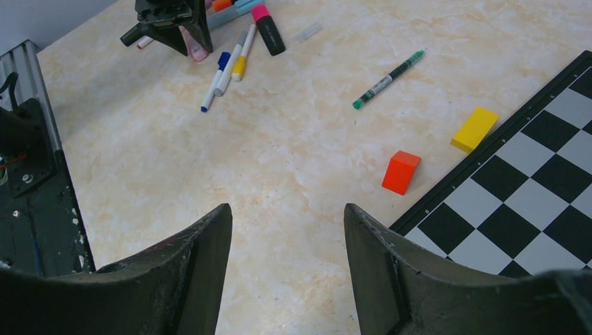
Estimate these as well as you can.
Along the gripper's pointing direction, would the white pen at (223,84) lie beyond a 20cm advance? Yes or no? Yes.
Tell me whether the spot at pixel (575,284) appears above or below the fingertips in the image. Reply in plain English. The spot at pixel (575,284) appears below the fingertips in the image.
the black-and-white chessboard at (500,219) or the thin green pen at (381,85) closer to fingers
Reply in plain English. closer: the black-and-white chessboard
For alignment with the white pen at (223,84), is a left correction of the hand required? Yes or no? Yes.
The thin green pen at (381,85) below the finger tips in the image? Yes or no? No.
